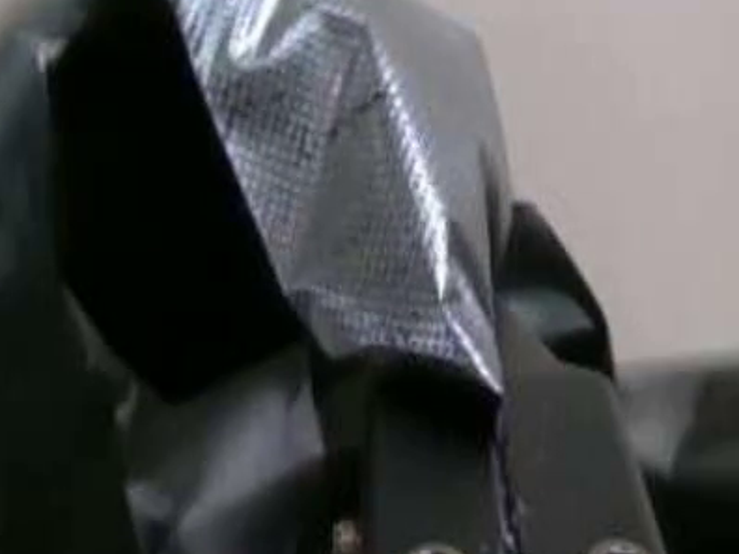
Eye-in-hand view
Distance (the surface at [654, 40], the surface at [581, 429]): 0.465 metres
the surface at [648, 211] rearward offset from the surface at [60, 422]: 0.217 metres
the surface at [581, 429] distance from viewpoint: 0.128 metres
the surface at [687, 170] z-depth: 0.563 metres
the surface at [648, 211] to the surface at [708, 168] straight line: 0.053 metres
